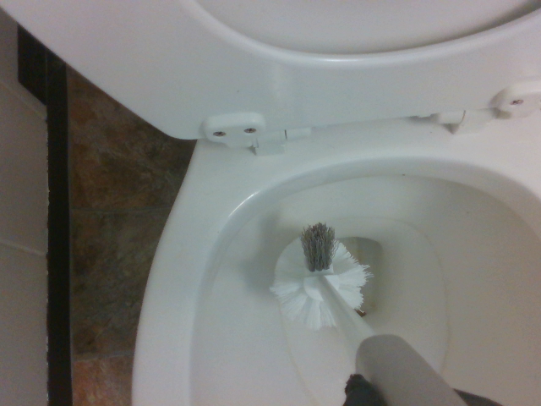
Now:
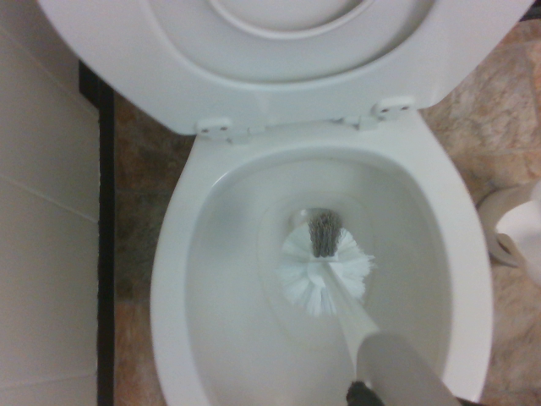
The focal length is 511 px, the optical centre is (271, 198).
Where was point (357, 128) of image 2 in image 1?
[451, 129]
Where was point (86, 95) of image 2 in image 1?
[29, 84]
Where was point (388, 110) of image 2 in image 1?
[521, 101]
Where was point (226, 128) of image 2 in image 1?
[253, 130]
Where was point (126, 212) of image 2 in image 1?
[85, 239]
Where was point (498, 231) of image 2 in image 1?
out of view
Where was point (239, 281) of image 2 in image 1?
[254, 350]
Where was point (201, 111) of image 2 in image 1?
[217, 100]
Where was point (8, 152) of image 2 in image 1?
out of view
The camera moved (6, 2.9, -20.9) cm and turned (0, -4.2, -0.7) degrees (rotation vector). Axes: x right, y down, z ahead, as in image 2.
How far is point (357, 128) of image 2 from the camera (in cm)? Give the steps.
Match in image 1: (451, 129)
Lens distortion: small
Corrected for the turn = (451, 129) rotated by (0, 4.2, 0.7) degrees = (495, 129)
Shift in x = 495 - 357 = 138 px
Pixels from centre = 495 - 271 = 224 px
Depth = (focal length * move right - pixels from centre * move ahead) / shift = (511 * 6 - 224 * (-20.9)) / 138 = (3066 - (-4681.6)) / 138 = 7747.6 / 138 = 56.1 cm
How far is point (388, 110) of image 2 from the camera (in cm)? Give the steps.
Match in image 1: (521, 101)
Lens distortion: small
Corrected for the turn = (521, 101) rotated by (0, 4.2, 0.7) degrees = (570, 101)
Shift in x = 570 - 388 = 182 px
Pixels from centre = 570 - 271 = 299 px
Depth = (focal length * move right - pixels from centre * move ahead) / shift = (511 * 6 - 299 * (-20.9)) / 182 = (3066 - (-6249.1)) / 182 = 9315.1 / 182 = 51.2 cm
